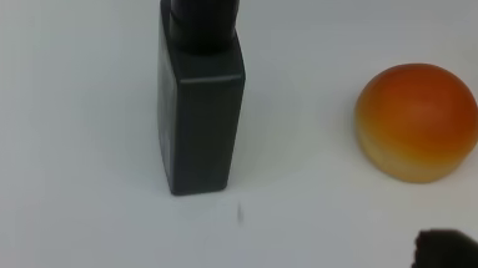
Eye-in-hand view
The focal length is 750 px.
Ignore everything else; how wide is the peach-like fruit? (in centimeters)
6.6 cm
How far away from the viewer does the pump bottle sit? (in centimeters)
35.9 cm
Depth of the peach-like fruit from the viewer? (in centimeters)
41.2 cm
